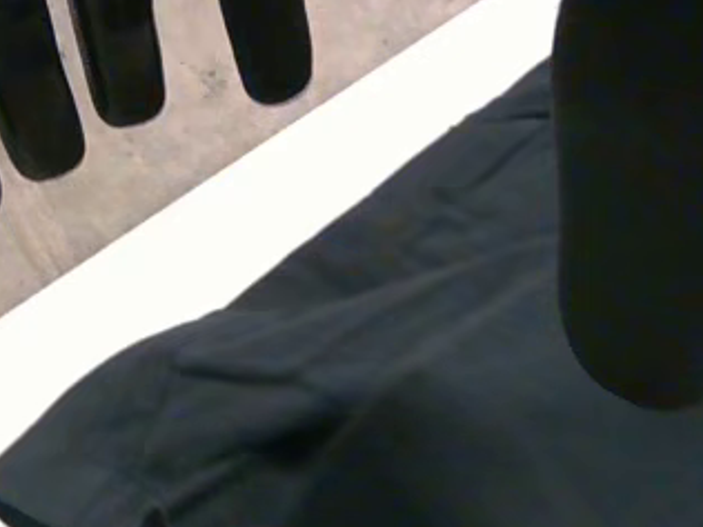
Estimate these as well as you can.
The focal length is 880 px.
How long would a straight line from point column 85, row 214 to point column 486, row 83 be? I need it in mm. 335 millimeters
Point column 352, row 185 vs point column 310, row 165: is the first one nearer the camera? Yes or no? yes
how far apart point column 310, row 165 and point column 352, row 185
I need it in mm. 98 millimeters
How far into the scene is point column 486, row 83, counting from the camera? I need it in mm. 660 millimeters
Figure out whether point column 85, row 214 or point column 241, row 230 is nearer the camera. point column 241, row 230
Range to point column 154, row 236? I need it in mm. 684 millimeters
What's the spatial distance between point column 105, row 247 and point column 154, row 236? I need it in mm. 65 millimeters
